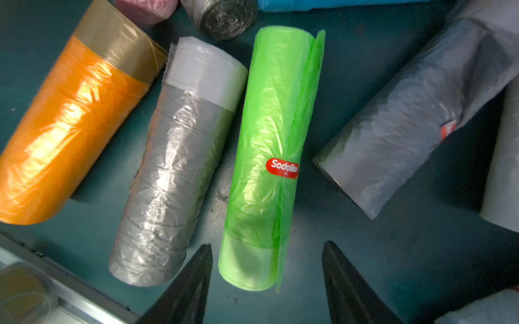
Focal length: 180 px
Question: How long is the grey roll seen at (204, 76) in reality?
Answer: 14.3 centimetres

Question: check: width of the green roll seen at (287, 54) < 5 centimetres? (Y/N)
Answer: Y

